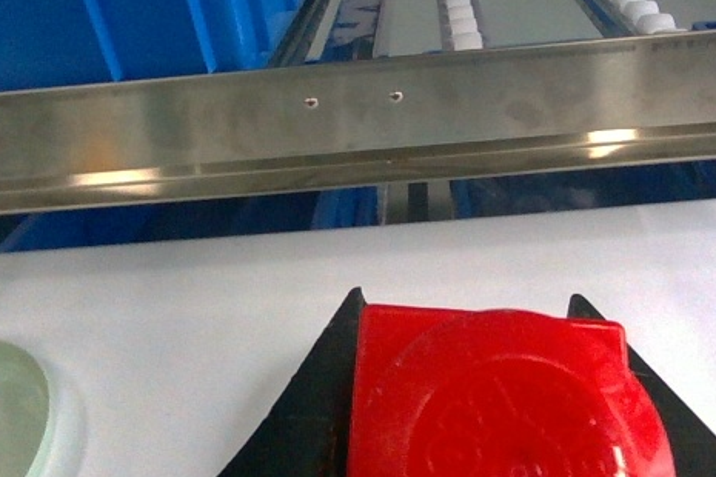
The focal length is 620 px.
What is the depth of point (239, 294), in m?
0.483
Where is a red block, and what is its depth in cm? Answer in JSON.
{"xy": [496, 422], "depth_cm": 6.3}
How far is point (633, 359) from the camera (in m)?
0.082
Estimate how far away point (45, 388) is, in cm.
40.7
